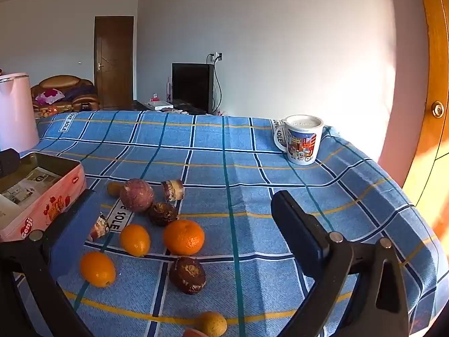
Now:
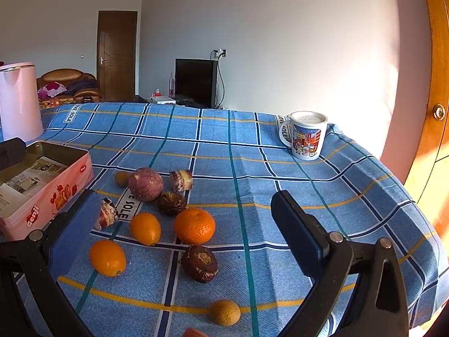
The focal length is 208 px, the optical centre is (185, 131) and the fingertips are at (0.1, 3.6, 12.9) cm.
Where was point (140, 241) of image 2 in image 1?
[130, 252]
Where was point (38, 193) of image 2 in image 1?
[32, 205]
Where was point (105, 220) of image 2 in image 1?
[96, 232]
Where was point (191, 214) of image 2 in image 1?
[180, 226]
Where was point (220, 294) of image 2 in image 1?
[208, 305]
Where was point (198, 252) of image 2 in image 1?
[185, 265]
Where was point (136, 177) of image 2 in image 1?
[127, 189]
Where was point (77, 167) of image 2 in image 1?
[70, 179]
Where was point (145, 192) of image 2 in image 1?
[136, 203]
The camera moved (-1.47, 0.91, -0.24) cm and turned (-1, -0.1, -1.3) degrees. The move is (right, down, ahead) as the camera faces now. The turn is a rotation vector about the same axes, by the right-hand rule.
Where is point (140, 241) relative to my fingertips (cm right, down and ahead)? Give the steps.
In image 1: (130, 252)
Lens distortion: too large to triangulate
Depth ≈ 20.3 cm
Right of the camera ≈ -4.9 cm
Down from the camera ≈ 12.1 cm
From the fingertips = (right, down, depth) - fingertips = (-4.9, 12.1, 20.3) - (0.1, 3.6, 12.9) = (-5.0, 8.5, 7.4) cm
If I closed now, would that point be between the fingertips? no
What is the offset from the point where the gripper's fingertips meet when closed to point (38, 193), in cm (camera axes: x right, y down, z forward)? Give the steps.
In image 1: (32, 205)
Lens distortion: too large to triangulate
Depth ≈ 20.4 cm
Right of the camera ≈ -18.5 cm
Down from the camera ≈ 7.8 cm
From the fingertips = (right, down, depth) - fingertips = (-18.5, 7.8, 20.4) - (0.1, 3.6, 12.9) = (-18.6, 4.2, 7.5) cm
If I closed now, would that point be between the fingertips? no
